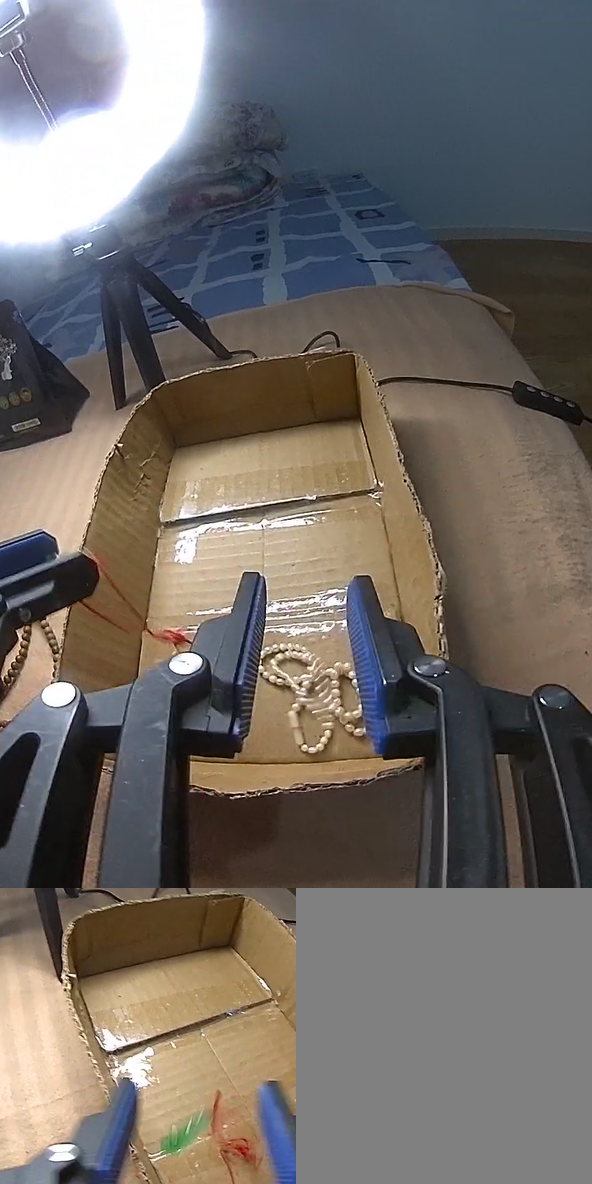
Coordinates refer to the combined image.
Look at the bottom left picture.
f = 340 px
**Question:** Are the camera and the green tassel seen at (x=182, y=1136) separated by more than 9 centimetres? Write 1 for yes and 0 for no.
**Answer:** 1

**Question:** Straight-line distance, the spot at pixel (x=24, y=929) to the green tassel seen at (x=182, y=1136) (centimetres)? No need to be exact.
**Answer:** I'd say 26 centimetres.

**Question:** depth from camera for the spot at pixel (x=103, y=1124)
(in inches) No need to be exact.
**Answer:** Looks like 4 inches.

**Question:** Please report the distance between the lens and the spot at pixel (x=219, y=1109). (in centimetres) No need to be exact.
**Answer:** The spot at pixel (x=219, y=1109) sits about 23 centimetres away.

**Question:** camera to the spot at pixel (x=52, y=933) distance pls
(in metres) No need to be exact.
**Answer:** 0.27 metres.

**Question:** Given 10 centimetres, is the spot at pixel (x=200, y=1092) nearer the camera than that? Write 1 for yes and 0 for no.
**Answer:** 0

